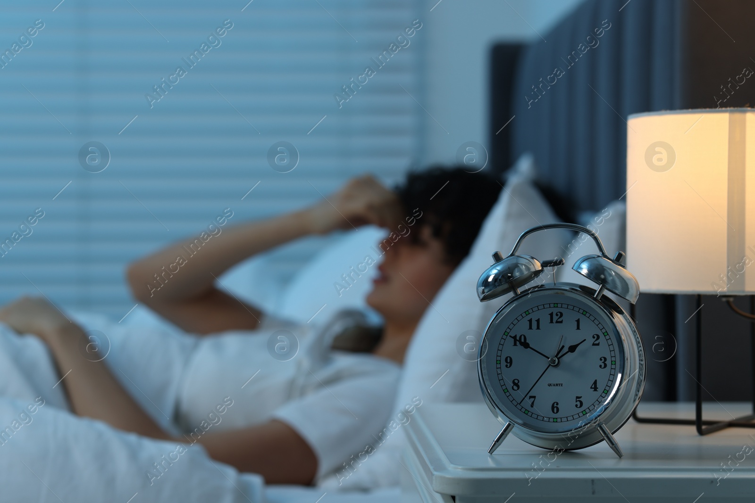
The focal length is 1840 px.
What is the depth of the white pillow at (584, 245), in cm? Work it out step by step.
Opposite edges: (623, 201), (565, 281)
Real size ≈ 8.9 cm
Size in the image = sqrt((623 - 565)^2 + (281 - 201)^2) = 99 px
Distance = focal length * real size / size in the image = 1840 * 8.9 / 99 = 165.4 cm
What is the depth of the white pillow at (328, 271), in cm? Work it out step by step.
Opposite edges: (279, 313), (377, 313)
Real size ≈ 14.1 cm
Size in the image = 377 - 279 = 98 px
Distance = focal length * real size / size in the image = 1840 * 14.1 / 98 = 264.7 cm
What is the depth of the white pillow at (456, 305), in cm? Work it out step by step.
Opposite edges: (530, 154), (326, 490)
Real size ≈ 36.6 cm
Size in the image = sqrt((530 - 326)^2 + (490 - 154)^2) = 393 px
Distance = focal length * real size / size in the image = 1840 * 36.6 / 393 = 171.4 cm
